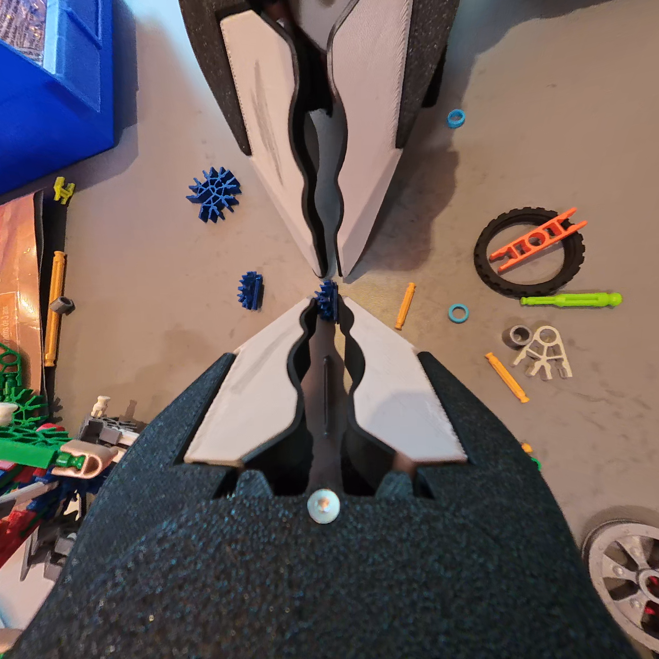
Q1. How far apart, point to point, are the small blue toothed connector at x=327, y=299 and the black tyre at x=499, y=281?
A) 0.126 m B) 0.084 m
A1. B) 0.084 m

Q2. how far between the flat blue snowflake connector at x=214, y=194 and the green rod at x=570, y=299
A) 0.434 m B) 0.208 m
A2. B) 0.208 m

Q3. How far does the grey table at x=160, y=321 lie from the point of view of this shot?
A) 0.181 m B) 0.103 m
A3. A) 0.181 m

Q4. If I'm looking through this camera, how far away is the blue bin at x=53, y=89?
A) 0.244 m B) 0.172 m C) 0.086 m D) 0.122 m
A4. B) 0.172 m

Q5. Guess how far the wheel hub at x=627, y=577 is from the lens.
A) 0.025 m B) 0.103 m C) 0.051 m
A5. B) 0.103 m

